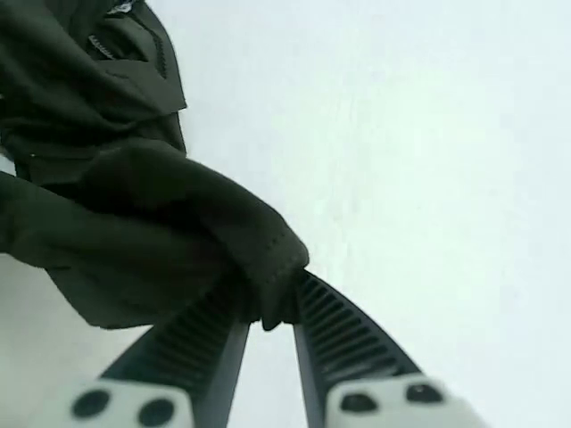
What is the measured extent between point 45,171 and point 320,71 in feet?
0.576

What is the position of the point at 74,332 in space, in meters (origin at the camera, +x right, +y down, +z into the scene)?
(-0.128, 0.069, 0.236)

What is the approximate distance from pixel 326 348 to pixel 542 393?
27.0 cm

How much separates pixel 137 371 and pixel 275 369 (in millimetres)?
186

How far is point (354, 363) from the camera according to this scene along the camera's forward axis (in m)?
0.088

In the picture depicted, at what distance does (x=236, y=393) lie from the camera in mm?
250

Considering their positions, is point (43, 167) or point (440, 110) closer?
point (43, 167)

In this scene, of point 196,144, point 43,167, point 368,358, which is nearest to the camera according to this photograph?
point 368,358

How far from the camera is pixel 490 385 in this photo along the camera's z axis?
0.277 meters

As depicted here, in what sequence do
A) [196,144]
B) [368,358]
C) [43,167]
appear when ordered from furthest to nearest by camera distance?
[196,144], [43,167], [368,358]

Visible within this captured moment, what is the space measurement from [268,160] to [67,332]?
0.158 metres

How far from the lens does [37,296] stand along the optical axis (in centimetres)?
23.4

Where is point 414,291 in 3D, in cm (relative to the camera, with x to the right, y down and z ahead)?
(8.1, 5.2, 27.2)

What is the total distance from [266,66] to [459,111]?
5.48 inches

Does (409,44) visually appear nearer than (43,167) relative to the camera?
No

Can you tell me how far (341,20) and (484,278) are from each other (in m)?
0.203

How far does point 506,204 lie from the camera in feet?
0.941

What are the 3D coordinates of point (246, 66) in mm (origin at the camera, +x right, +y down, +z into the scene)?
(-31, -96, 262)

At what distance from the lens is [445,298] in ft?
0.904

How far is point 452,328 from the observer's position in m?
0.275

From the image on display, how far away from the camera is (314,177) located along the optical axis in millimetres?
266

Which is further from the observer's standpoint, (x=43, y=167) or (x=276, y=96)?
(x=276, y=96)

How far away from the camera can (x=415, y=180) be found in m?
0.277
